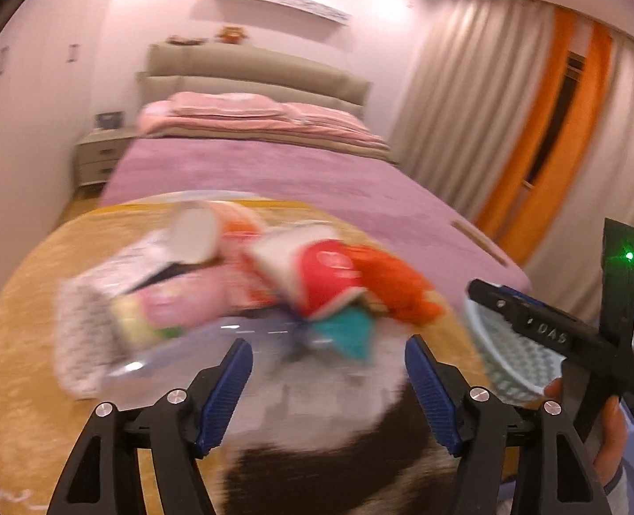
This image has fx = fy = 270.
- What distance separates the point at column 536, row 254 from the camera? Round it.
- 54 inches
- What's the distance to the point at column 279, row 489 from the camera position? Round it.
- 5 inches
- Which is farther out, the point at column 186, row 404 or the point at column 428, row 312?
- The point at column 428, row 312
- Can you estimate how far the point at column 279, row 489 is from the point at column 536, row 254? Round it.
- 77 inches
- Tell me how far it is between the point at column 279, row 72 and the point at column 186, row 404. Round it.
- 88 inches
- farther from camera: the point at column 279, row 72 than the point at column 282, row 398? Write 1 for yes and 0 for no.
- 1
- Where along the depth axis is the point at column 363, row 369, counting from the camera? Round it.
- 9 inches
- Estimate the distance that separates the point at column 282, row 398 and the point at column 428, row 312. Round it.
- 7 inches
